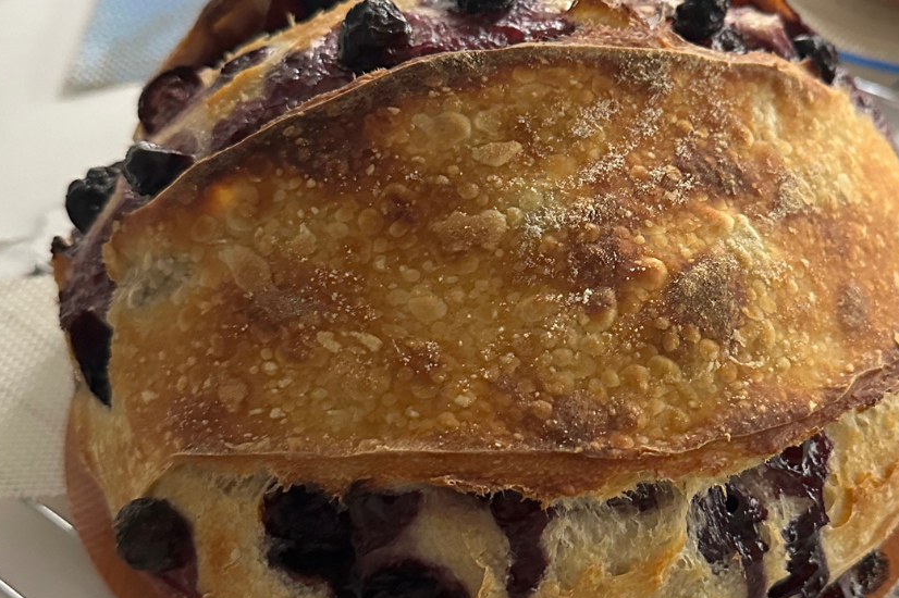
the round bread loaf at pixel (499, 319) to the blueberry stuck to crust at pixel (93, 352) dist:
0.112 m
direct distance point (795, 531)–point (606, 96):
0.117 m
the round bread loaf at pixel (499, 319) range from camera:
0.328 m
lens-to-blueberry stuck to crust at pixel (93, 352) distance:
0.362 m
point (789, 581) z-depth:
0.360 m
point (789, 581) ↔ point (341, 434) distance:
0.120 m
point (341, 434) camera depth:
0.319 m
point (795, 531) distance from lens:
0.354 m
